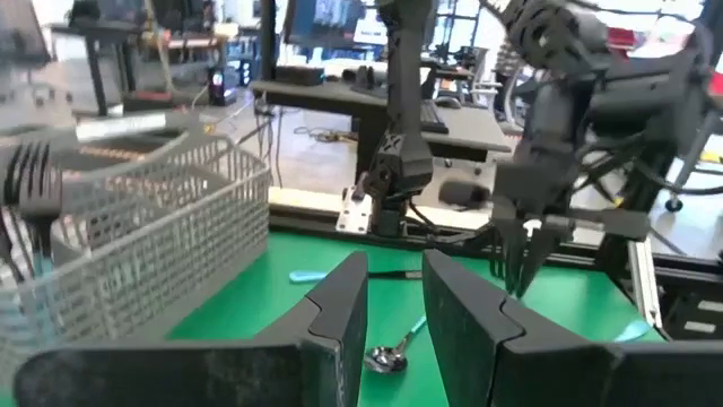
If this photo were mirrored horizontally, on which side of the gripper would the blue handle @ (x=299, y=276) appear, right or left?
Options: left | right
Answer:
right
Should an alarm that triggers when the blue handle @ (x=299, y=276) is right of the gripper in the camera view stay silent?
Options: no | yes
Answer:
yes
